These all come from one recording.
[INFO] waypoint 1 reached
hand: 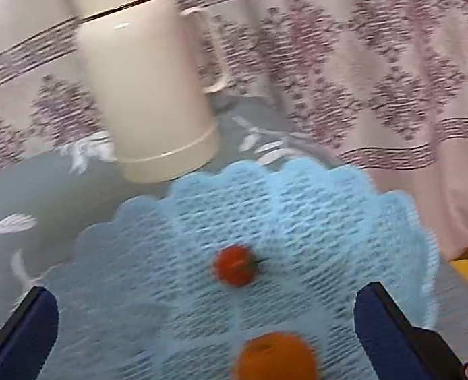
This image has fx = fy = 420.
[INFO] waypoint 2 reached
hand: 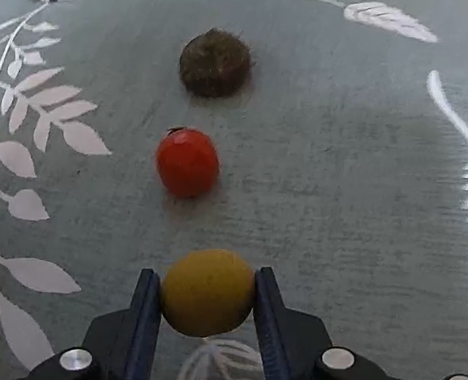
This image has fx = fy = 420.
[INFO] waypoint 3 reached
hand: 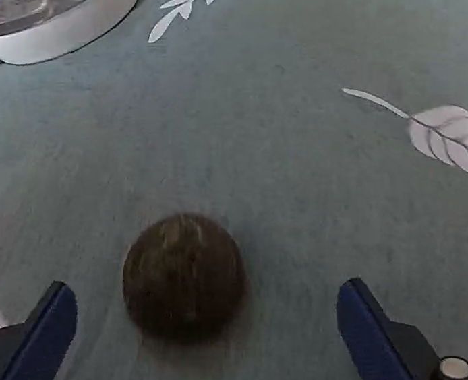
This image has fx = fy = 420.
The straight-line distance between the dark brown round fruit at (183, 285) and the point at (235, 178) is 2.5 in.
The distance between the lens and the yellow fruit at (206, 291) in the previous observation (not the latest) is 4.3 in.
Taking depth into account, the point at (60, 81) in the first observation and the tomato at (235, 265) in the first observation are 19.5 in apart.
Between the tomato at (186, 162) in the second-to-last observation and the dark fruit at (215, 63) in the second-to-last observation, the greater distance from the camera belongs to the dark fruit.
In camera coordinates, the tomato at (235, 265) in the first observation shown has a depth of 10.1 in.
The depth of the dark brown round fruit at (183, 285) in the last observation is 4.8 in.
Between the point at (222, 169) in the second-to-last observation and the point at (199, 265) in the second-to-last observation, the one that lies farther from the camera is the point at (222, 169) in the second-to-last observation.
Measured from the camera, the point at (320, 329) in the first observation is 8.6 in away.
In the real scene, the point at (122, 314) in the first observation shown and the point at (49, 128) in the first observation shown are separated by 19.4 in, point to point.
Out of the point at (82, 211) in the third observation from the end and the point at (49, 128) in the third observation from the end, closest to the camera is the point at (82, 211) in the third observation from the end.
